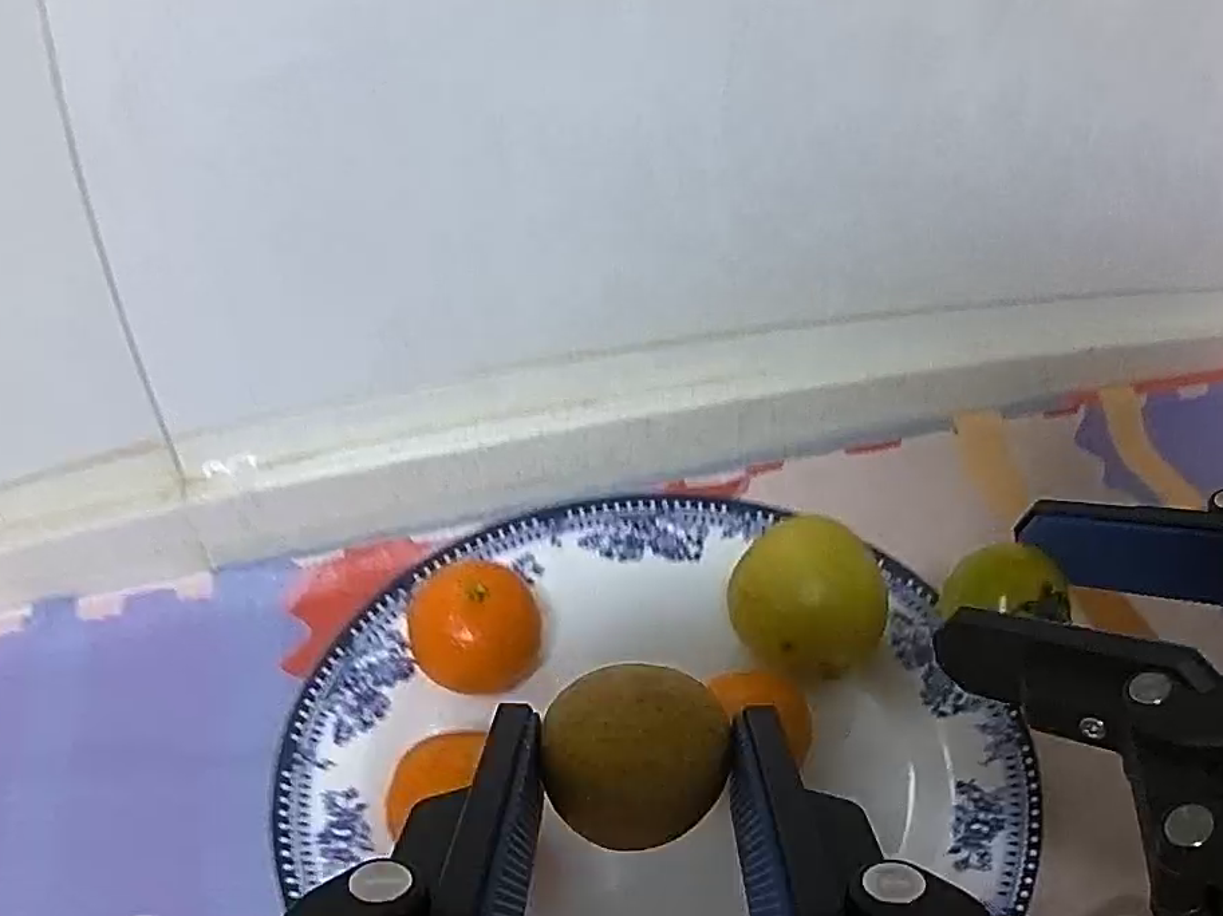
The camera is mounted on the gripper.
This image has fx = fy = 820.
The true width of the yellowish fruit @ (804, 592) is 4.6 centimeters.
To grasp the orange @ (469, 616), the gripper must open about 4.0 centimeters.
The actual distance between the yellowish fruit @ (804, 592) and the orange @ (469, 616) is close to 9.6 centimeters.
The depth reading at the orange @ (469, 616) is 23.3 centimeters.
